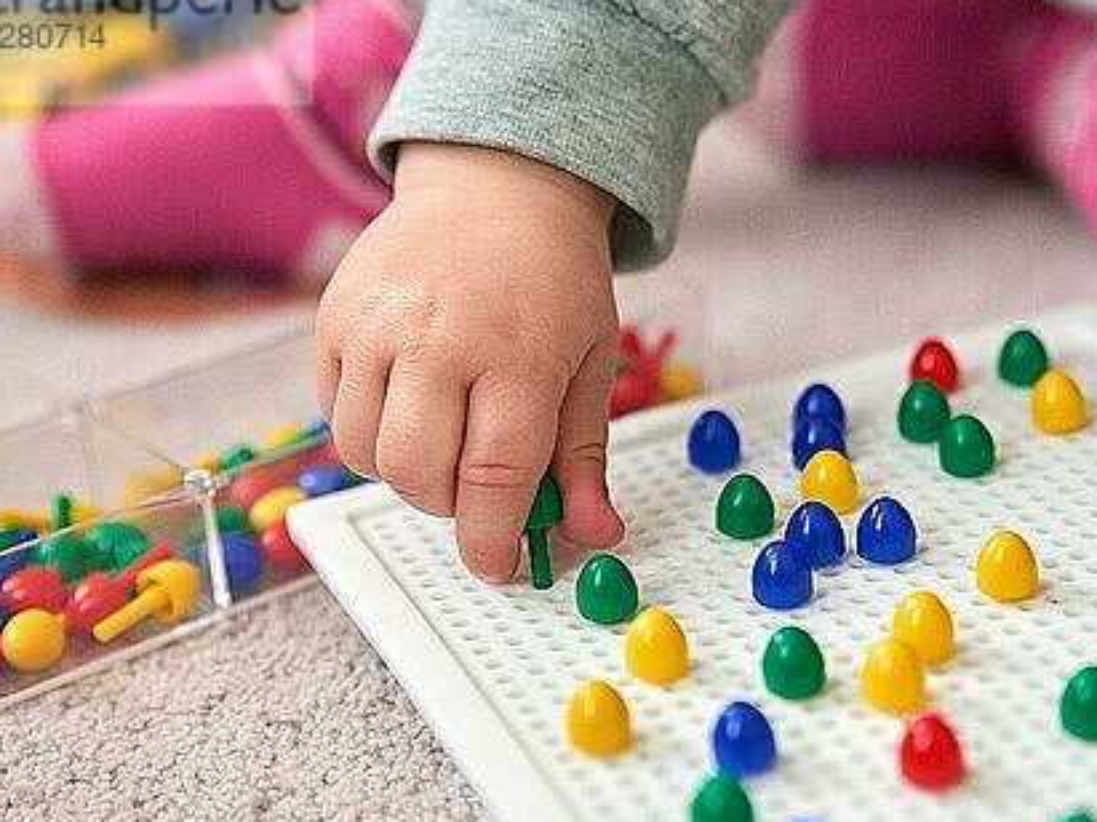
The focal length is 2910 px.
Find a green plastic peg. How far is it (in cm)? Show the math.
Position in the image: (540, 527)
Opposite edges: (537, 588), (548, 473)
Size in pixels = √((548 - 537)² + (588 - 473)²) = 116 px
Actual size ≈ 2.1 cm
Depth = focal length × actual size / size in pixels = 2910 × 2.1 / 116 = 52.7 cm
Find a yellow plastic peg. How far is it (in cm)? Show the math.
Position in the image: (153, 599)
Opposite edges: (97, 636), (198, 569)
Size in pixels = √((198 - 97)² + (636 - 569)²) = 121 px
Actual size ≈ 2.3 cm
Depth = focal length × actual size / size in pixels = 2910 × 2.3 / 121 = 55.3 cm
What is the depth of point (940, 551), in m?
0.531
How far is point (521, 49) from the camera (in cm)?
55.6
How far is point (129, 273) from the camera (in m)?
0.732
